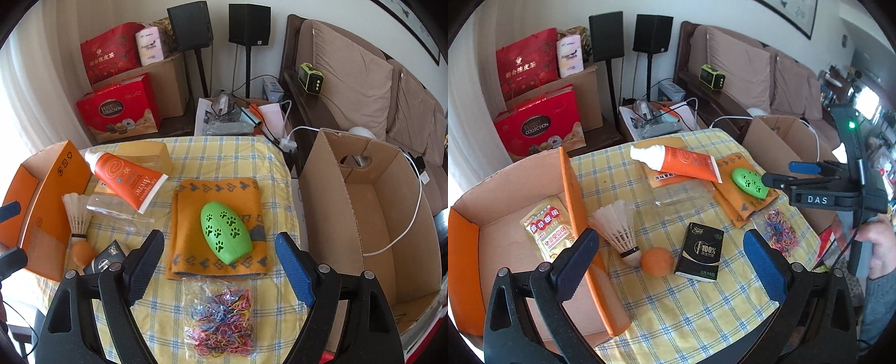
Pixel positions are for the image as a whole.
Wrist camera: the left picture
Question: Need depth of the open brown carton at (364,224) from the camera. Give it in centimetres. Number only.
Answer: 27.6

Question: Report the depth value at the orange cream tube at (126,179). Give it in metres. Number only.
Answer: 0.169

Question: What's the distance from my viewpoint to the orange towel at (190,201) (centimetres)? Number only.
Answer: 21.6

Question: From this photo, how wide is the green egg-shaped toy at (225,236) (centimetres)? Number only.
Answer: 4.4

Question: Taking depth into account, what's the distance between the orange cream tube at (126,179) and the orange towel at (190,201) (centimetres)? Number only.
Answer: 8.5

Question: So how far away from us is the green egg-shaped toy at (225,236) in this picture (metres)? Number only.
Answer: 0.169

